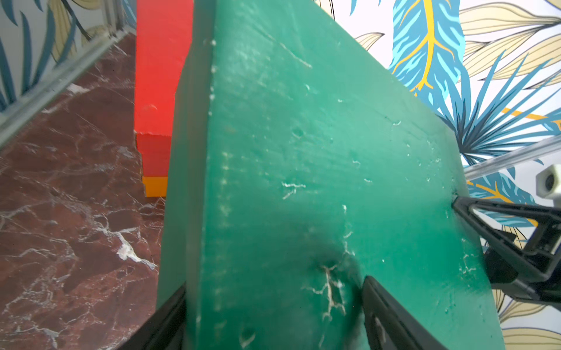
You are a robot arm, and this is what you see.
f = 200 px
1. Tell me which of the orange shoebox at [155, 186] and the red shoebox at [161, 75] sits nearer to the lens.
red shoebox
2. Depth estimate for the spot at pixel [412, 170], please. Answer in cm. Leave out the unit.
16.5
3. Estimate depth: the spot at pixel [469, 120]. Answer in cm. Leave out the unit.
59.6
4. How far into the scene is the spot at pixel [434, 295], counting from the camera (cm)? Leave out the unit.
14.6
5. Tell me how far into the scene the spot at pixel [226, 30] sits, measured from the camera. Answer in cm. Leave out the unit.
7.4
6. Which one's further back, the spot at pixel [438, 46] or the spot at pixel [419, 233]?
spot at pixel [438, 46]
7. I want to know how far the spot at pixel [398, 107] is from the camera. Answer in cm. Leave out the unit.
16.8
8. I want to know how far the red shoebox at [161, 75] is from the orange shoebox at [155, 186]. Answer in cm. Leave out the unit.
18.3
